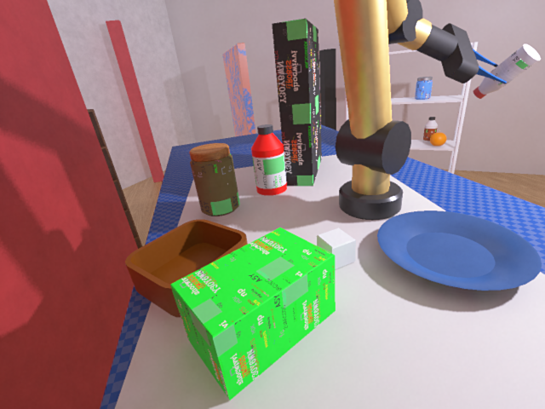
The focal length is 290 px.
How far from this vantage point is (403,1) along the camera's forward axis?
1.656 feet

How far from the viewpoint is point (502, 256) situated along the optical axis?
1.076 ft

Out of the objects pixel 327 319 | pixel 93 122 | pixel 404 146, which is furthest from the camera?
pixel 93 122

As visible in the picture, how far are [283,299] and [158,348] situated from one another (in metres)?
0.139

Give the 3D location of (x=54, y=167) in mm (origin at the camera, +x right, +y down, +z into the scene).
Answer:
(-533, -90, 695)

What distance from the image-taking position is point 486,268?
318 millimetres

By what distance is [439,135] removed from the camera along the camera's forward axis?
1.422 m

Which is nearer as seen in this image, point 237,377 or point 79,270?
point 237,377

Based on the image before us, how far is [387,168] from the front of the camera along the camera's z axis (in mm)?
409

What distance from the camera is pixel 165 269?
0.379 m

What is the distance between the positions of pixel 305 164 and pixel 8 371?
0.602 m

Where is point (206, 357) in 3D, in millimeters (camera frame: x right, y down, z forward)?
(-54, 126, 234)

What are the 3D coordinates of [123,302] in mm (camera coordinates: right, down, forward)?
(-496, 324, 947)

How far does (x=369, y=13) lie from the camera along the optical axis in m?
0.323

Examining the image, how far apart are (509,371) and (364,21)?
36.4 cm

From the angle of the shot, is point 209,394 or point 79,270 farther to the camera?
point 79,270

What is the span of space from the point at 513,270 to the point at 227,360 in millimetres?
305

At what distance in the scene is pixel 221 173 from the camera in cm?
47.7

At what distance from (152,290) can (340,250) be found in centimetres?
21.8

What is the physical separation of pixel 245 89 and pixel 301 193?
1.329m

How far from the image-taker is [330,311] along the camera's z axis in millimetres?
285

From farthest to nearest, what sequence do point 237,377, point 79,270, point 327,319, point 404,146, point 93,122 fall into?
1. point 93,122
2. point 79,270
3. point 404,146
4. point 327,319
5. point 237,377

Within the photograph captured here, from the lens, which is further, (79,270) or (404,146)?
(79,270)
